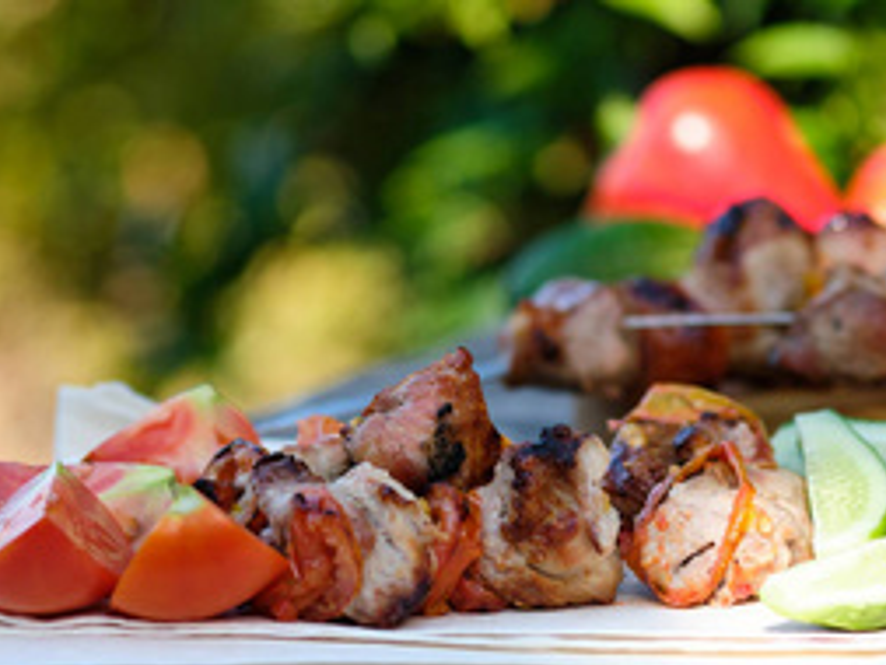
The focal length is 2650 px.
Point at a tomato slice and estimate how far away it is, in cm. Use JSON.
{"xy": [43, 551], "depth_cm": 73.5}
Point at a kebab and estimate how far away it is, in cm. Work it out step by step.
Pixel: (513, 505)
Opposite edges: (218, 505), (800, 505)
Span in pixels = 800 − 218 = 582 px
Actual span ≈ 16.7 cm
Depth = focal length × actual span ÷ span in pixels = 2650 × 16.7 ÷ 582 = 76.0 cm
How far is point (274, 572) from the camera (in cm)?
73.6
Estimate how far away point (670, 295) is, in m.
1.054
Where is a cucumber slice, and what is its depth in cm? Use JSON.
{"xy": [884, 575], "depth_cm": 72.8}
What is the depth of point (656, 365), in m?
1.031
